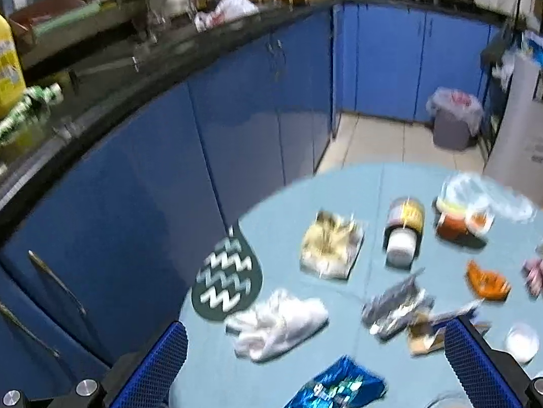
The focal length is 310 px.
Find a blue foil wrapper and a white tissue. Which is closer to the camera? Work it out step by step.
Blue foil wrapper: pixel (343, 388), depth: about 23.4 cm
White tissue: pixel (275, 326), depth: about 26.3 cm
Depths: 23.4 < 26.3
Answer: blue foil wrapper
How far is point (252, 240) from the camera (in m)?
0.37
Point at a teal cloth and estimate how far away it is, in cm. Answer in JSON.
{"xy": [224, 397], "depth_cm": 24.2}
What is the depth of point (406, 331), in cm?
28.5
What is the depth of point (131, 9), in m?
0.68
